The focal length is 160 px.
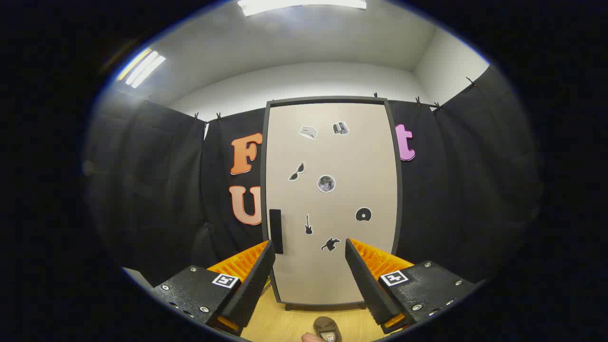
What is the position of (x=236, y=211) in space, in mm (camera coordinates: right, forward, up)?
(-537, 1037, -287)

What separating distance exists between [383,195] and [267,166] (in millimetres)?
313

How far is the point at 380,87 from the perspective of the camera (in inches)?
49.49

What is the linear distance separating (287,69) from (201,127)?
3.914ft

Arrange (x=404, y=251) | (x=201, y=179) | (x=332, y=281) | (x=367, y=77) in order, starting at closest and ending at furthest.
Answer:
(x=332, y=281)
(x=404, y=251)
(x=201, y=179)
(x=367, y=77)

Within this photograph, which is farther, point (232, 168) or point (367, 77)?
point (367, 77)

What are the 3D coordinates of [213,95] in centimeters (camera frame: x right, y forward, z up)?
(-118.6, 138.7, 115.5)

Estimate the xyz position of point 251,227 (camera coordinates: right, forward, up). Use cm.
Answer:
(-40.9, 100.3, -40.8)

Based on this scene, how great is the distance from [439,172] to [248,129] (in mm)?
1432

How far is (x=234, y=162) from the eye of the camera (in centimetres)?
108.2

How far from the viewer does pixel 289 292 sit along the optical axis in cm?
36.9

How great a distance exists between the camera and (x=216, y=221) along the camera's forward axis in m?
1.049

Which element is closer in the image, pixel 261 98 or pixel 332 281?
pixel 332 281

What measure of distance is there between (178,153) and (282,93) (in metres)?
1.123

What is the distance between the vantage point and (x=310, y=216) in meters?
0.379

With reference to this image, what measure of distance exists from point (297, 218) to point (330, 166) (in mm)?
173

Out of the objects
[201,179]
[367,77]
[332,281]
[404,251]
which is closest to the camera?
[332,281]

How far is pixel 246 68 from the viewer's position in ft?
4.449

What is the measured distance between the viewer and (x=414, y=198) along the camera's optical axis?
2.866ft

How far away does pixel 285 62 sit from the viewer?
53.37 inches

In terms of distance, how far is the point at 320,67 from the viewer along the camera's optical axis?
4.377ft

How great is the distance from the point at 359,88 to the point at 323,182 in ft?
4.731

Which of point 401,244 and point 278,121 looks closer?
point 278,121
